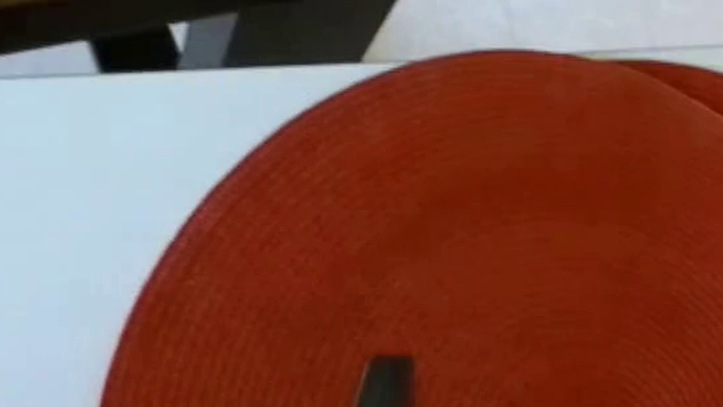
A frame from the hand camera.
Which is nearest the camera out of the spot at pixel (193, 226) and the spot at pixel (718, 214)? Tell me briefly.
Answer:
The spot at pixel (193, 226), it seems.
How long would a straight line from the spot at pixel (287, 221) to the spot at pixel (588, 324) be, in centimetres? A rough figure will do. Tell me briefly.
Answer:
About 13 cm.
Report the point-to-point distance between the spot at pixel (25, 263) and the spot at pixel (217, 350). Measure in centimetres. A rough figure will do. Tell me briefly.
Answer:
They're about 7 cm apart.
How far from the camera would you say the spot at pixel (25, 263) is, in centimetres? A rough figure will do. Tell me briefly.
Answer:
36 cm or so.
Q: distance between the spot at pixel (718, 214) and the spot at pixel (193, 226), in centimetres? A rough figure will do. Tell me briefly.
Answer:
Around 24 cm, point to point.
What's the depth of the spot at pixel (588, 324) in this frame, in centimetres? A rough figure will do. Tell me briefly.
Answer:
Somewhere near 40 cm.
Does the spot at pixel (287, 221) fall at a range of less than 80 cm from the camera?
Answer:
Yes
